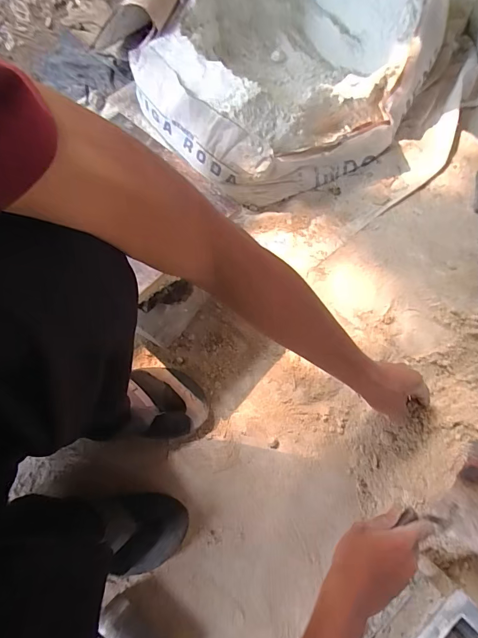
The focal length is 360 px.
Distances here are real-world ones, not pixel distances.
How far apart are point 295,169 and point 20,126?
0.56m

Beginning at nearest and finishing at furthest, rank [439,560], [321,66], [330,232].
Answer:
[439,560] < [330,232] < [321,66]

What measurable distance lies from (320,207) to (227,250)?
0.46 metres

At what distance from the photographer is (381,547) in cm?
34.1

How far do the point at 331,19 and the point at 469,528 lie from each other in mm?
950

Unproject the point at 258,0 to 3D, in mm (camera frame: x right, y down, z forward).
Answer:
(47, -587, 755)

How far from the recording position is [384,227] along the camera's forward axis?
661mm

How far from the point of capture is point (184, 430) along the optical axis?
1.778ft

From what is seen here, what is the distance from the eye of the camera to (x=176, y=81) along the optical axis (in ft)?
2.15

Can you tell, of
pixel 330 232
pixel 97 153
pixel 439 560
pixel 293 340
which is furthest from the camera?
pixel 330 232

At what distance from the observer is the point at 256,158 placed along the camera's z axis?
648 mm

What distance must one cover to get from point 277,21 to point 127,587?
1.03 m

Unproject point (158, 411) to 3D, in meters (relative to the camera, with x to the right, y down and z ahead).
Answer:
(-0.114, 0.144, 0.548)

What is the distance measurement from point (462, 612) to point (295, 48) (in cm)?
96.4

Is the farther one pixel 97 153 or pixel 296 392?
pixel 296 392

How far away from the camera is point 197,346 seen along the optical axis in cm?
61.8

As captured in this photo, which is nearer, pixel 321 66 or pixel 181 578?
pixel 181 578

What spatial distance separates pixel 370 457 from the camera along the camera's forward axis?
510 mm

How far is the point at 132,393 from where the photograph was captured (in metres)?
0.55

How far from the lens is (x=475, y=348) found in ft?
1.80

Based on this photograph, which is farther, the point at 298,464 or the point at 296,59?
the point at 296,59

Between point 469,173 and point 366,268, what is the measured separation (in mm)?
287

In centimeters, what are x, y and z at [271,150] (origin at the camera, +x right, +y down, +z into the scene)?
(6.2, -27.2, 64.0)
